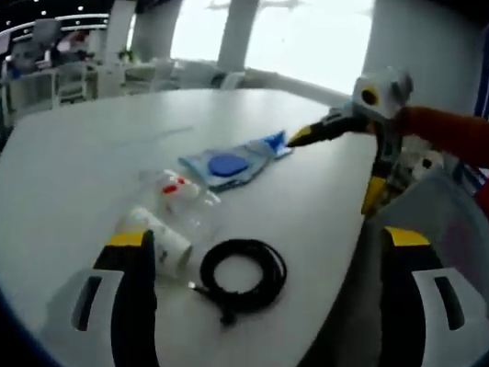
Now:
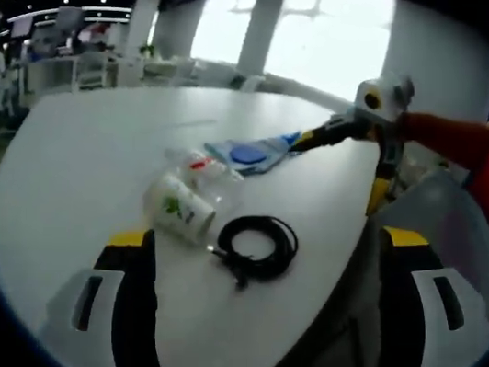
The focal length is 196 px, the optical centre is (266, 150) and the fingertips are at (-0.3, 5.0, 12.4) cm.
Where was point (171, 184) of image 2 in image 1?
[139, 219]
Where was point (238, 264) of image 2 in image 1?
[223, 299]
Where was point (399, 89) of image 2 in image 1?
[396, 85]
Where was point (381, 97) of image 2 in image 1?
[379, 94]
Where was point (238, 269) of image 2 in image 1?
[223, 304]
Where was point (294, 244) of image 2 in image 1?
[283, 269]
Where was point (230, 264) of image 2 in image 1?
[214, 298]
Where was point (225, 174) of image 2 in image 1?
[201, 196]
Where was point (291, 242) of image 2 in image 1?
[280, 267]
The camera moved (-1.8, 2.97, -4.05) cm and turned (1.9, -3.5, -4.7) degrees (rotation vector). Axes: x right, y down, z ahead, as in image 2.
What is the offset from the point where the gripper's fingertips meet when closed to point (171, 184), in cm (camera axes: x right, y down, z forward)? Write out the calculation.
Same point in image 1: (139, 219)
Lens distortion: too large to triangulate
Depth by eye ≈ 22.1 cm
Right of the camera ≈ -11.8 cm
Down from the camera ≈ 4.3 cm
From the fingertips = (right, down, depth) - fingertips = (-11.8, 4.3, 22.1) - (-0.3, 5.0, 12.4) = (-11.5, -0.7, 9.7) cm
Would closing now pinch that exact spot? no
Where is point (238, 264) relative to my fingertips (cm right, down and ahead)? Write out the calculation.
Same point in image 1: (223, 299)
Lens distortion: too large to triangulate
Depth by eye ≈ 20.2 cm
Right of the camera ≈ -3.3 cm
Down from the camera ≈ 13.5 cm
From the fingertips = (right, down, depth) - fingertips = (-3.3, 13.5, 20.2) - (-0.3, 5.0, 12.4) = (-3.0, 8.5, 7.8) cm
Would closing now pinch that exact spot? no
